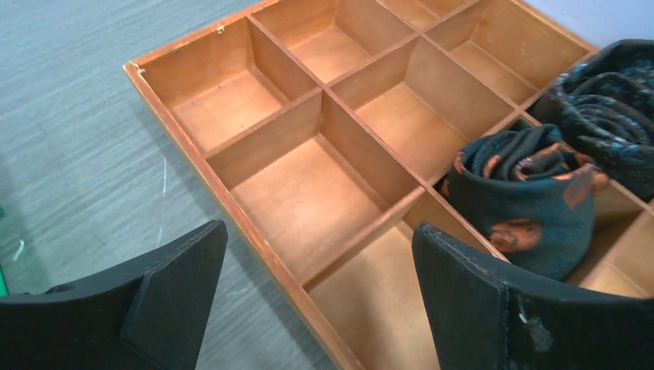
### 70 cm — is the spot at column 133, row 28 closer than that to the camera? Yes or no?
yes

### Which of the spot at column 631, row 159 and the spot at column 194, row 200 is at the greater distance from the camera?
the spot at column 194, row 200

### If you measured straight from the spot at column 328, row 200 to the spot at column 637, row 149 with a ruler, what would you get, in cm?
16.4 cm

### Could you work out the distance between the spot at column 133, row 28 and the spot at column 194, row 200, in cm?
18.3 cm

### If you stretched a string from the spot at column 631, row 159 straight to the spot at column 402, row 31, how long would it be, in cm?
15.7 cm

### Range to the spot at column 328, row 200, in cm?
21.6 cm

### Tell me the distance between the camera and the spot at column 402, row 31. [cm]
24.0 cm

